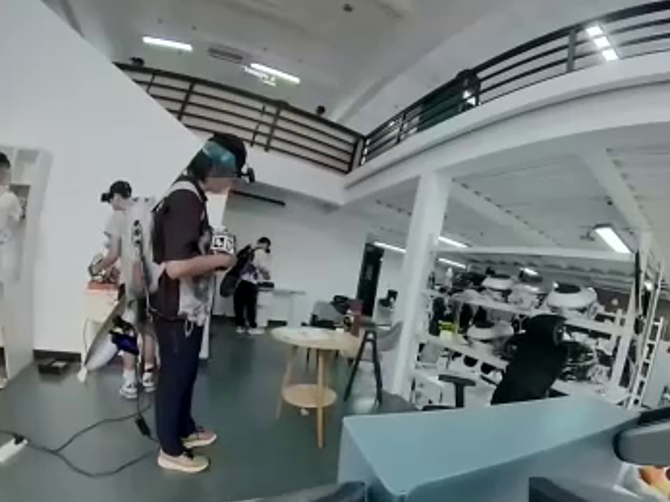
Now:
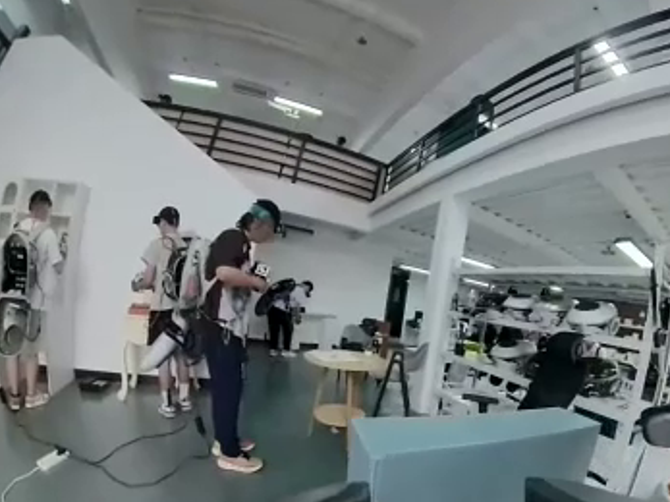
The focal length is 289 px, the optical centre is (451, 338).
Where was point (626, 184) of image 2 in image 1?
[611, 170]
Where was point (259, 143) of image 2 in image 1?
[232, 109]
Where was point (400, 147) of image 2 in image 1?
[380, 119]
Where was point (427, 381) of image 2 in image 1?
[401, 361]
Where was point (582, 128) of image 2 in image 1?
[572, 108]
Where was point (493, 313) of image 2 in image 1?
[470, 293]
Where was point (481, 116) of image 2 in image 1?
[467, 92]
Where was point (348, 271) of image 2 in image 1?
[319, 245]
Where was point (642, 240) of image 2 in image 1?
[621, 227]
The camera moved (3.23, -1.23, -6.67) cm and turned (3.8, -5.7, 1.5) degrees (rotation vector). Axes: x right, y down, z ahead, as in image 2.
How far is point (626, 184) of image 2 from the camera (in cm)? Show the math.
Same point in image 1: (611, 170)
Lens distortion: too large to triangulate
Depth ≈ 215.9 cm
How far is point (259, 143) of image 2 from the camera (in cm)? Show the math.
Same point in image 1: (232, 109)
Lens distortion: too large to triangulate
Depth ≈ 351.5 cm
